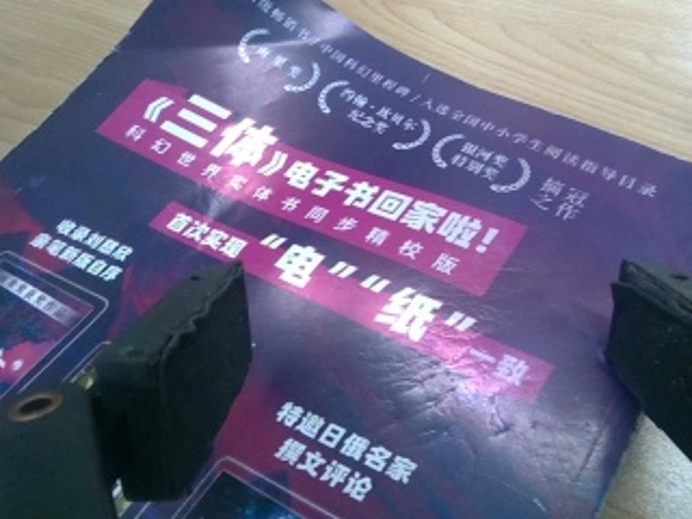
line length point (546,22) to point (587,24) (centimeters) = 1.5
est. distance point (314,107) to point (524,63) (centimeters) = 7.6
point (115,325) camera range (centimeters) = 12.7
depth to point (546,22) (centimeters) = 16.9
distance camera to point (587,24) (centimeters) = 16.4
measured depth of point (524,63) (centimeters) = 16.0
